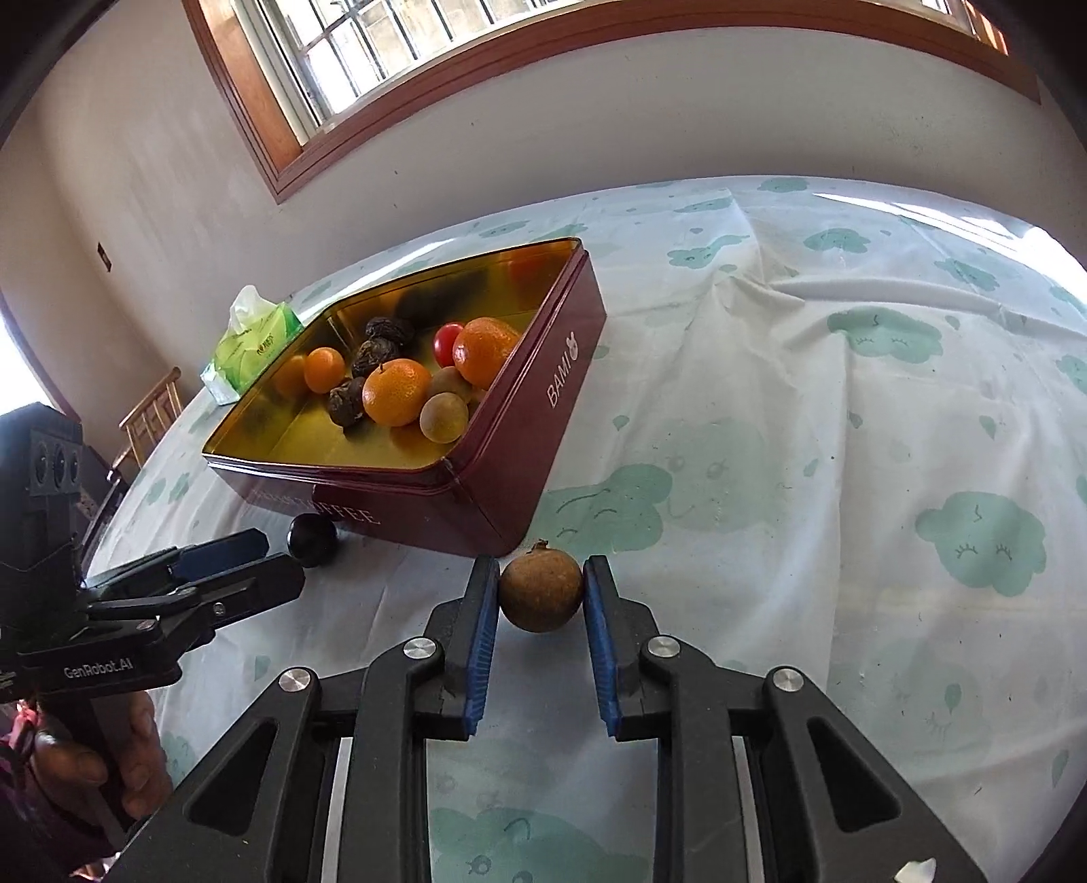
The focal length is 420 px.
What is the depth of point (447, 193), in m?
0.62
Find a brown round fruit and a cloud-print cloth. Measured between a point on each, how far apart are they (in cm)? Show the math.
Brown round fruit: pixel (542, 591), depth ≈ 10.3 cm
Cloud-print cloth: pixel (850, 476), depth ≈ 12.1 cm
Offset in the image plane ≈ 11.5 cm
Depth offset = 12.1 - 10.3 = 1.8 cm
Total distance = sqrt(offset in the image plane^2 + depth offset^2) = sqrt(11.5^2 + 1.8^2) = 11.6 cm
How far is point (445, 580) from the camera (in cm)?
15.2
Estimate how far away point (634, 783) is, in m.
0.09
